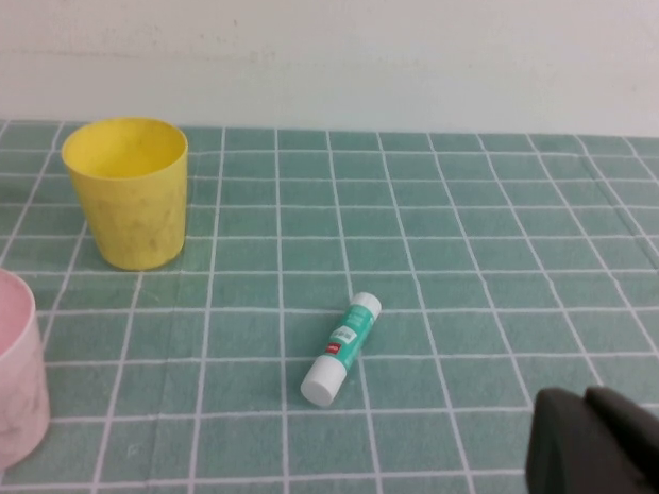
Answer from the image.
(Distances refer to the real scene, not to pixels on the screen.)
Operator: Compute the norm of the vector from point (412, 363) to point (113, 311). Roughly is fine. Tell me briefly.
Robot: roughly 20 cm
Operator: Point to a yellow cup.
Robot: (128, 191)
